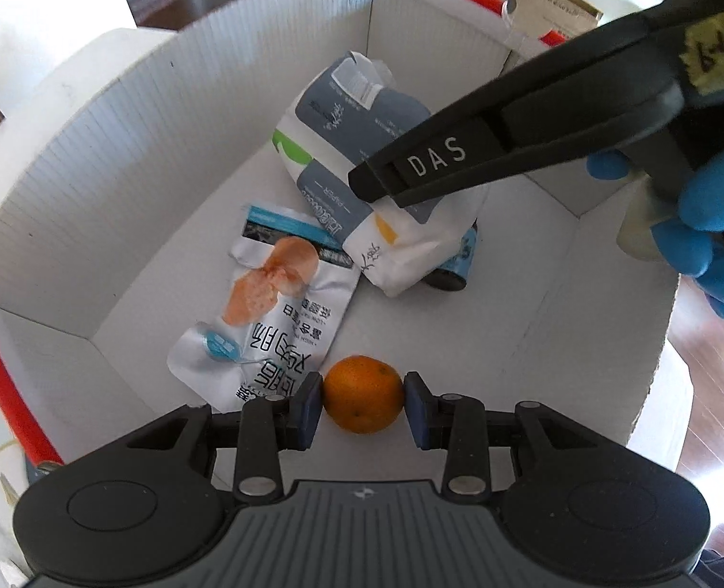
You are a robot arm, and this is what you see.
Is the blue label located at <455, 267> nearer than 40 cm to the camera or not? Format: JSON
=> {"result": true}
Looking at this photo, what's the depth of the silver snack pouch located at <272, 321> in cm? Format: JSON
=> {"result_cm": 17.3}
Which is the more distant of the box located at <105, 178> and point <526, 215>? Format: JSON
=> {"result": "point <526, 215>"}
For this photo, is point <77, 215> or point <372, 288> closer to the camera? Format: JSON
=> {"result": "point <77, 215>"}
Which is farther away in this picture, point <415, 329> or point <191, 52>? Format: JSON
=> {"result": "point <415, 329>"}
